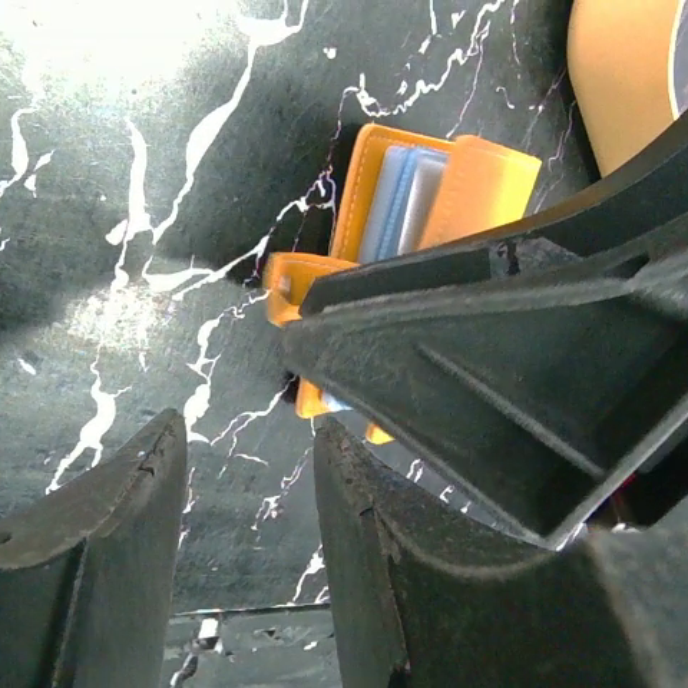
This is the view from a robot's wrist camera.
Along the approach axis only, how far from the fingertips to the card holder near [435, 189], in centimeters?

8.0

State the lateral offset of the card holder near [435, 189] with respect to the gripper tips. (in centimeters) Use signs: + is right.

5.8

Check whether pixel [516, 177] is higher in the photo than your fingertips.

yes

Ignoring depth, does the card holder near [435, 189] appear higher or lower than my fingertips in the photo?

higher

